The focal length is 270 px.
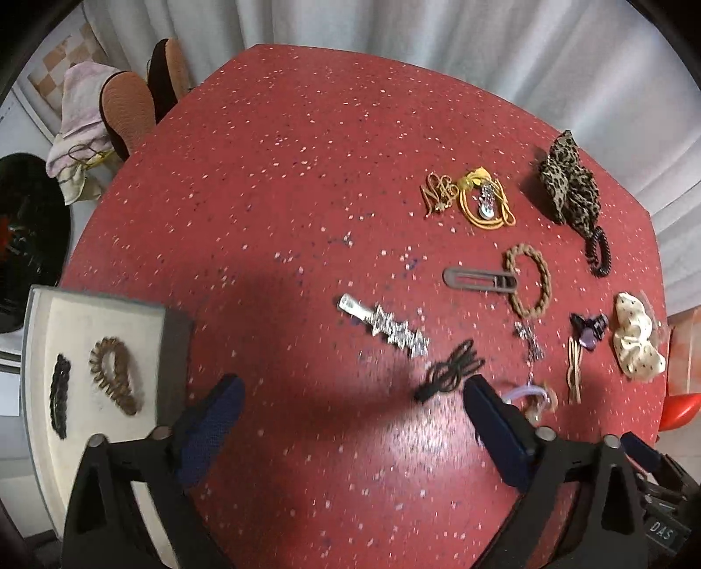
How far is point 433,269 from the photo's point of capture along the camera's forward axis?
0.18 metres

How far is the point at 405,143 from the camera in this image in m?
0.21

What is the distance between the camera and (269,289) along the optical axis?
0.17m

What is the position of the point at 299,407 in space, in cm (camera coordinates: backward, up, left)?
(-15.2, -6.4, 3.3)

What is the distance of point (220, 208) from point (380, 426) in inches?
7.51

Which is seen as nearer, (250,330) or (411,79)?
(250,330)

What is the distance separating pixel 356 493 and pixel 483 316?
0.478ft

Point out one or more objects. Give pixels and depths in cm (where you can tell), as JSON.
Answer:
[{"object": "red table", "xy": [285, 175], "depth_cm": 19.4}, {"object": "tray", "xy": [40, 307]}]

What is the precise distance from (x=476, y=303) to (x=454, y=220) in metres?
0.07

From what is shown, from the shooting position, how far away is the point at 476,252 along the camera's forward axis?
0.19 metres

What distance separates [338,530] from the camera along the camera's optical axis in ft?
0.43

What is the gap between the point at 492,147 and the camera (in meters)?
0.22

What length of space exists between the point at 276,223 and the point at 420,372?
14.0 centimetres

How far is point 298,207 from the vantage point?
186mm

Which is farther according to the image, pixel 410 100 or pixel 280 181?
pixel 410 100

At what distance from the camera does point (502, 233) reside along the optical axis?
7.65 inches

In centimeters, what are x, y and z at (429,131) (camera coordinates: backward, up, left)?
(-21.9, 16.2, -7.3)

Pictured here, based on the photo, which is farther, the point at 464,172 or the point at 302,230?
the point at 464,172
